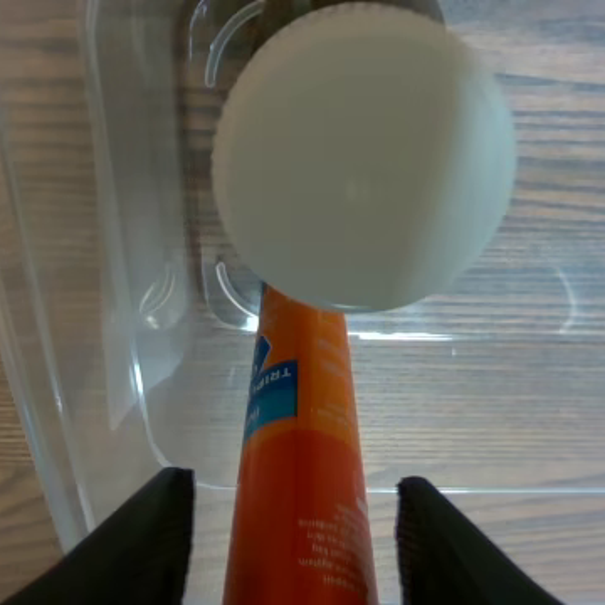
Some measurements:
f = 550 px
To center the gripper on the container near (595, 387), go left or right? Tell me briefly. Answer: Right, that's it.
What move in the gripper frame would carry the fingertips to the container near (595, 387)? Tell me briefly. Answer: Go 116 millimetres right, 47 millimetres down and 101 millimetres forward.
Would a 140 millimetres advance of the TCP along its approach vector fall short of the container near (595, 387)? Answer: No
